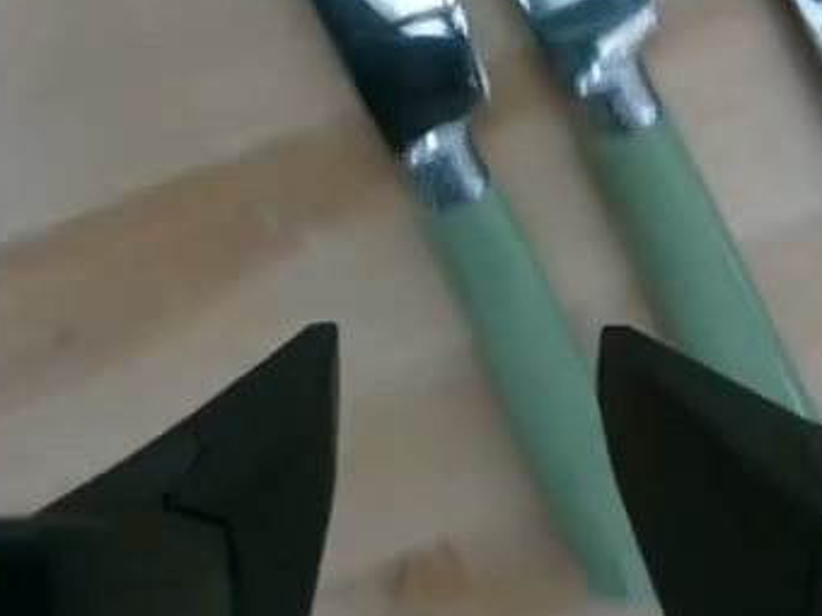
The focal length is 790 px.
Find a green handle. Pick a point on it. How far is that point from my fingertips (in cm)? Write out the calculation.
Where the fingertips would meet: at (473, 357), depth ≈ 11.0 cm
Green handle: at (697, 283), depth ≈ 13.0 cm
Forward = object depth - fingertip depth = 13.0 - 11.0 = 2.0 cm
Right of the fingertips ≈ 3.9 cm
Down from the fingertips ≈ -0.8 cm
Total distance = sqrt(forward^2 + right^2 + down^2) = sqrt(2.0^2 + 3.9^2 + (-0.8)^2) = 4.5 cm
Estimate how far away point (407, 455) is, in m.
0.146
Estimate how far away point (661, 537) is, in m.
0.086
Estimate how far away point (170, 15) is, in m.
0.106
